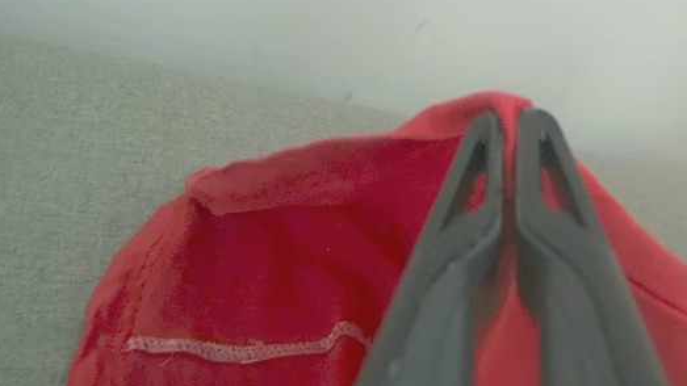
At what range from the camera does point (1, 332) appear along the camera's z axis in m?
0.249

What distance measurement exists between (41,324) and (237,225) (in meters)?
0.088

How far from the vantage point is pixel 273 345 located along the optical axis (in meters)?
0.274

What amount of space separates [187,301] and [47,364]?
5.0cm

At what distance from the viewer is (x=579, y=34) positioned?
1.952ft

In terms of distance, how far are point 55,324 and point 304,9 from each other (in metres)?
0.350

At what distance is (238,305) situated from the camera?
0.283 meters

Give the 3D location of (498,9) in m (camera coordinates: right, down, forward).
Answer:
(0.141, -0.170, 0.563)

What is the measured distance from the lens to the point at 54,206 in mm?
295

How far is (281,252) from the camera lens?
31.4 cm

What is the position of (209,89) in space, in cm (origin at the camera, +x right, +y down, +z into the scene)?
(-8.0, -6.4, 41.2)

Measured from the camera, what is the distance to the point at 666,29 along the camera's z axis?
1.984 feet

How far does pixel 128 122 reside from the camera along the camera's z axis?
1.160ft

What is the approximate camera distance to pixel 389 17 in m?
0.553

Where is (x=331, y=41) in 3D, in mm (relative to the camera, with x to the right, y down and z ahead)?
(-10, -133, 561)
